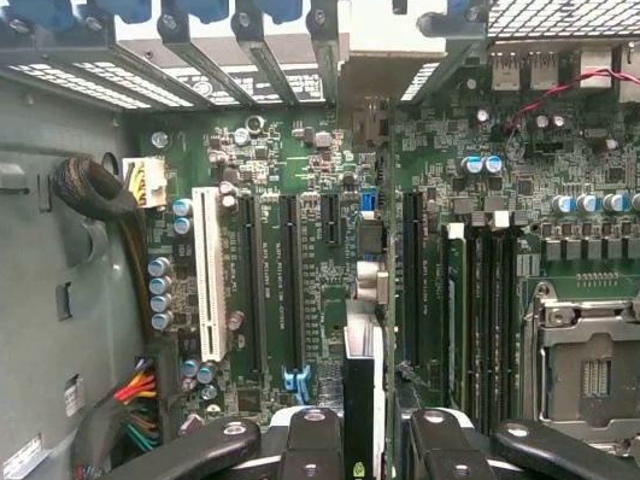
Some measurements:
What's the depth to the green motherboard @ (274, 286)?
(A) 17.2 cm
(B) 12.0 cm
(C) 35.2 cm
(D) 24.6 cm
D
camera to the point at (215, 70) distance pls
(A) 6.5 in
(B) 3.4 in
A
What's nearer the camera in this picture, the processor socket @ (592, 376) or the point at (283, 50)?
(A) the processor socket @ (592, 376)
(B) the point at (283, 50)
B
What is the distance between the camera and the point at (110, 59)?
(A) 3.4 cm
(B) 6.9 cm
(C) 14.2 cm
C
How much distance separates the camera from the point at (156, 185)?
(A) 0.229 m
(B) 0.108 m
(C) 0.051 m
A
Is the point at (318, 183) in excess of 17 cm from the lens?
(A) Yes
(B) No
A
